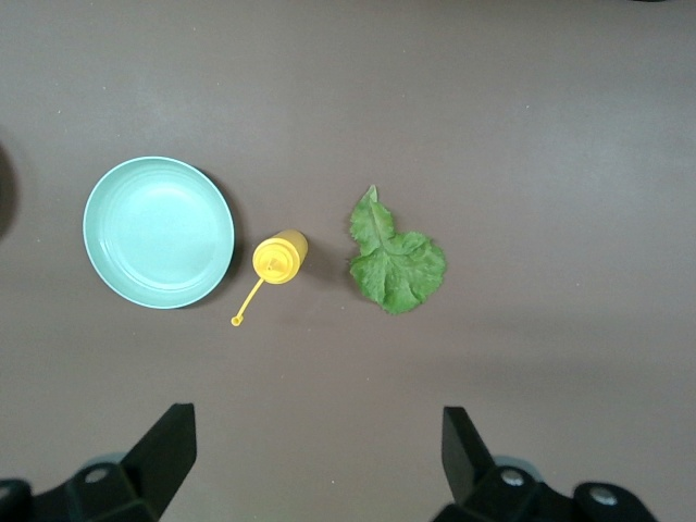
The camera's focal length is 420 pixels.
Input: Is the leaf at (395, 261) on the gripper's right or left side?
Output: Right
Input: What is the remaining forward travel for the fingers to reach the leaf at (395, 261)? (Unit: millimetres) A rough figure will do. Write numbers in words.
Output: Three hundred ninety-eight millimetres
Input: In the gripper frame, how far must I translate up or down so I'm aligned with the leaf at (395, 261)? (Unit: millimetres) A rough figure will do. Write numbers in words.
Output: Up by fifteen millimetres
